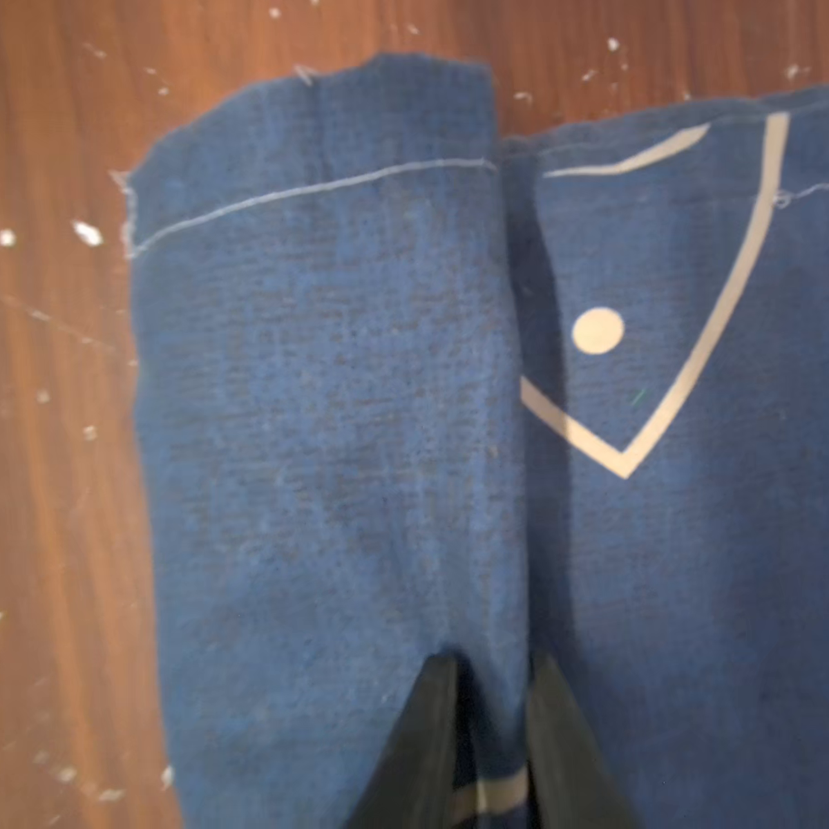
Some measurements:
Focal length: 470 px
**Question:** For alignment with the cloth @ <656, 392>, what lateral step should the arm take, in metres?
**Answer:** 0.041 m to the right

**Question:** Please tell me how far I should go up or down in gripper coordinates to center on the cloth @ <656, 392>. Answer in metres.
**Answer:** 0.043 m up

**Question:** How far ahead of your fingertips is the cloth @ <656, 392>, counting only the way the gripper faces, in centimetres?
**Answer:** about 3.8 cm

